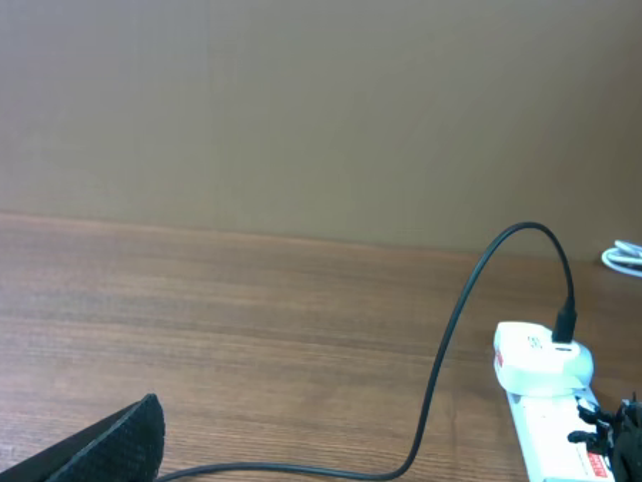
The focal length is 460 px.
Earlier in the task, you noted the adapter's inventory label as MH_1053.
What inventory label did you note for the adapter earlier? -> MH_1053
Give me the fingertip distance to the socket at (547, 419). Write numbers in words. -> Twenty-seven centimetres
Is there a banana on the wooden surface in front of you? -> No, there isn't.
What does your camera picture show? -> It shows a brown wooden surface against a plain wall, with a black cable running to a white plug-in adapter on the right.
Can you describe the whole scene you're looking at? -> A brown wood-grain surface sits in front of a plain beige-grey wall. A black cable curves across it from a dark object at the lower left to a white adapter on a white strip at the right. Part of a coiled white cable is visible at the right edge, and most of the surface is clear.
